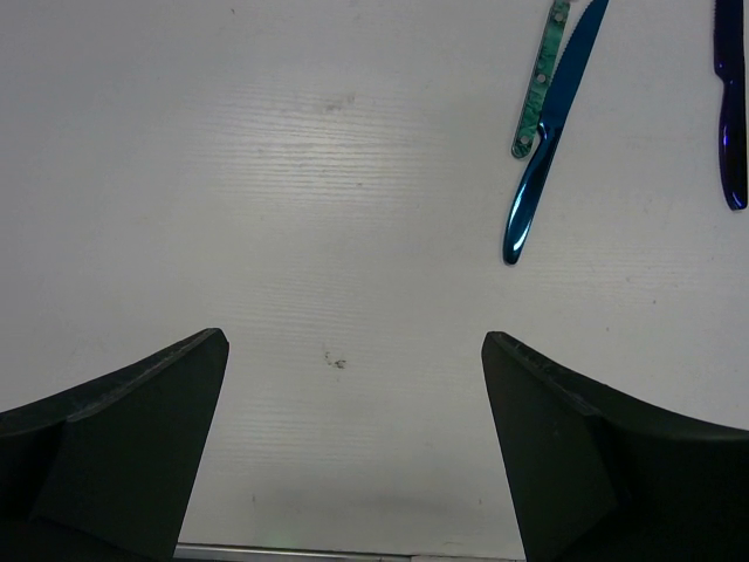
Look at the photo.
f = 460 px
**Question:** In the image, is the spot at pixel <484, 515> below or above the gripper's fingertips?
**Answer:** Below

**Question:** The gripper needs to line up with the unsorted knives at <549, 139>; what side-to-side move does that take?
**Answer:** Right by 133 mm

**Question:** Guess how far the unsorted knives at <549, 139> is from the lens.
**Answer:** Approximately 326 mm

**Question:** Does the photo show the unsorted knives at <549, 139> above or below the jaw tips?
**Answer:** Above

